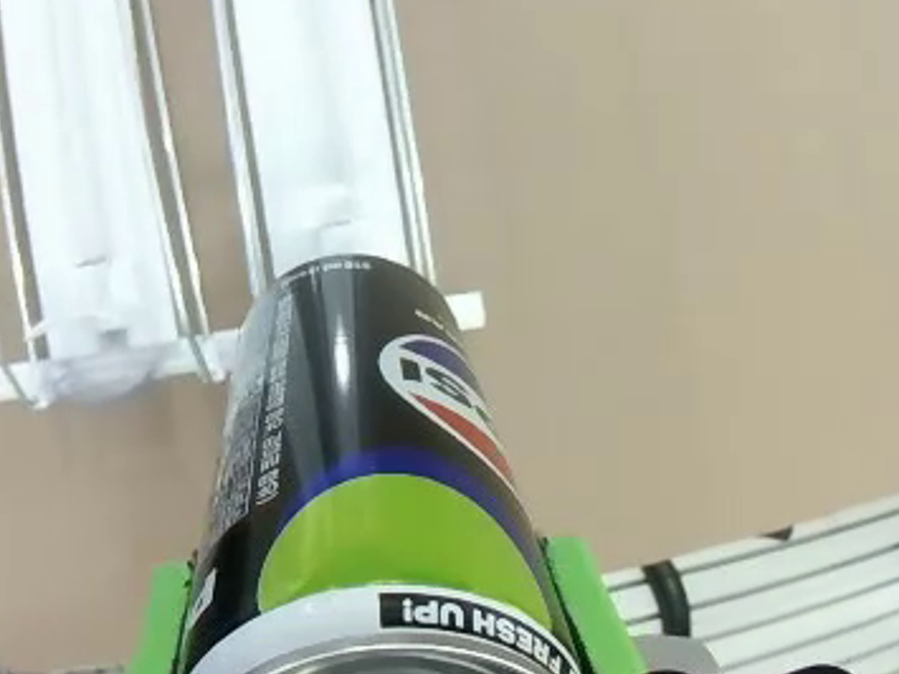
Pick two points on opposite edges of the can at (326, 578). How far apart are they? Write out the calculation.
Real span ~ 4.6 cm
Edge pixels: (194, 587), (543, 565)
Span in the image = sqrt((543 - 194)**2 + (587 - 565)**2) = 350 px
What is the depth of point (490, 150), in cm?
44.4
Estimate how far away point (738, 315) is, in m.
0.456
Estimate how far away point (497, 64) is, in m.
0.439
